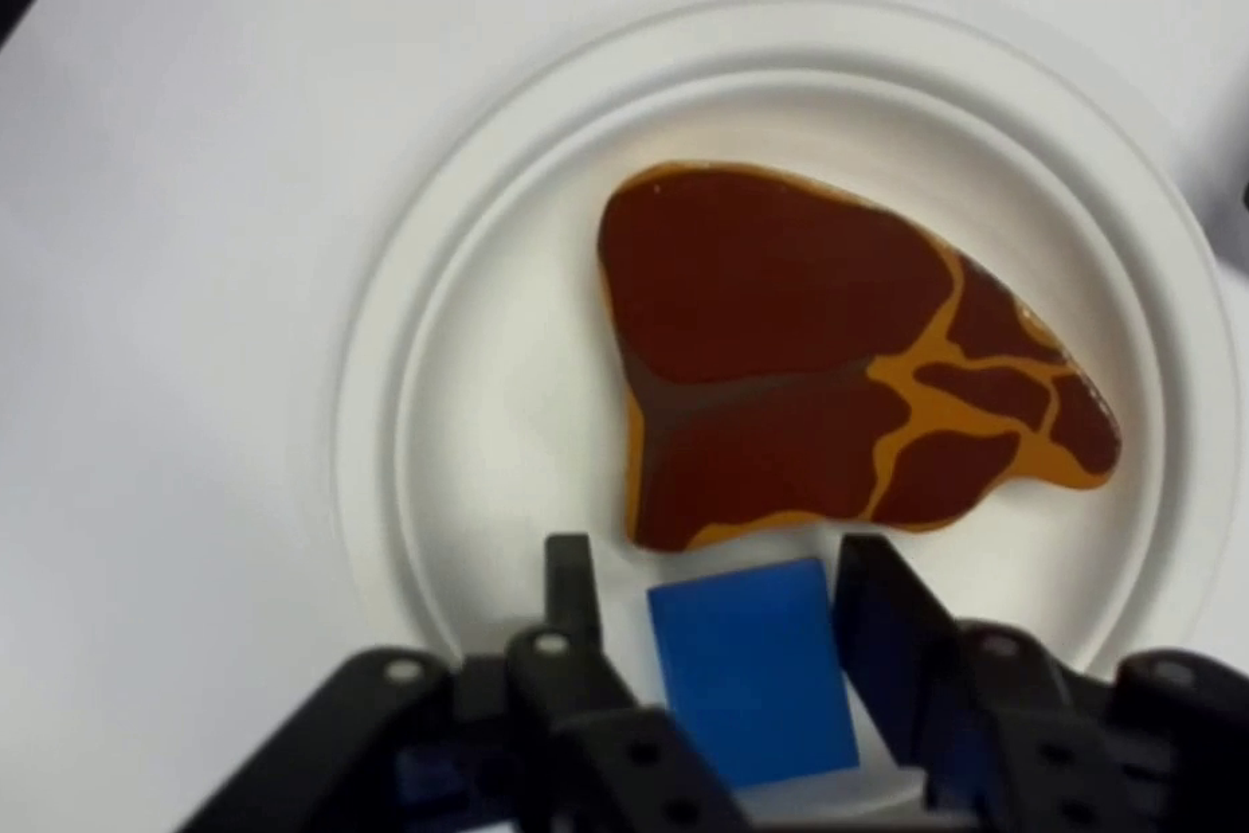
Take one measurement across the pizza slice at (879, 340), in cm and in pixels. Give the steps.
Physical size: about 7.5 cm
Endpoints: (621, 363), (1044, 326)
Apparent size = sqrt((1044 - 621)^2 + (363 - 326)^2) = 425 px
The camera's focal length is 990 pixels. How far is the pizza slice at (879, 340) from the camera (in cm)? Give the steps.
Distance from the camera = focal length * physical size / apparent size = 990 * 7.5 / 425 = 17.5 cm
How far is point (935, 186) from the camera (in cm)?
17.9
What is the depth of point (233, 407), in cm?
18.7
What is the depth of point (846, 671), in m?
0.164
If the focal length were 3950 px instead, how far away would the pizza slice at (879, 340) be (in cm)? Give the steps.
Distance from the camera = focal length * physical size / apparent size = 3950 * 7.5 / 425 = 69.7 cm
